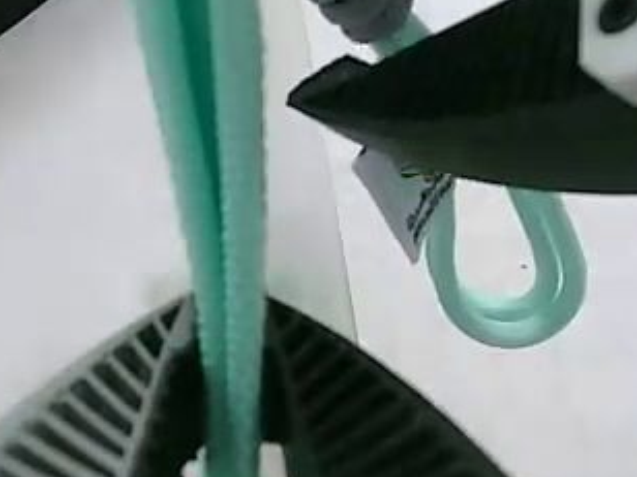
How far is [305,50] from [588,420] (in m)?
0.191

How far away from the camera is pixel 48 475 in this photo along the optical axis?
0.331 feet

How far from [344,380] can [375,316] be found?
191 mm

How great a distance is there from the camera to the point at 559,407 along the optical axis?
275 millimetres

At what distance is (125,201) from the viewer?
1.159ft

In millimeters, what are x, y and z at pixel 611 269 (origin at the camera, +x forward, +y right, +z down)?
(292, 87, 9)

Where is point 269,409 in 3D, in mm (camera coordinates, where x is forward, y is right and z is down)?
(120, -6, 21)

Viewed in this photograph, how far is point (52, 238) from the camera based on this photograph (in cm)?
35.3

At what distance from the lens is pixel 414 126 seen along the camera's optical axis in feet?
0.330

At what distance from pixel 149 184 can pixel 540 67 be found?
27.8 centimetres

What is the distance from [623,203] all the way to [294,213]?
10.8cm

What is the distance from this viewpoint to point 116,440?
10.5cm

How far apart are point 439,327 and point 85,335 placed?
122mm

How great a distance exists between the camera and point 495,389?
282mm

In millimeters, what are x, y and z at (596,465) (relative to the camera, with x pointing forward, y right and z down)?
(264, 73, 59)

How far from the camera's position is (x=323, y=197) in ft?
1.103

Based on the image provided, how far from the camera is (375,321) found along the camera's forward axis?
0.995ft

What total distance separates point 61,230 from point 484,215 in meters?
0.157

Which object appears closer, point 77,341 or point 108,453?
point 108,453
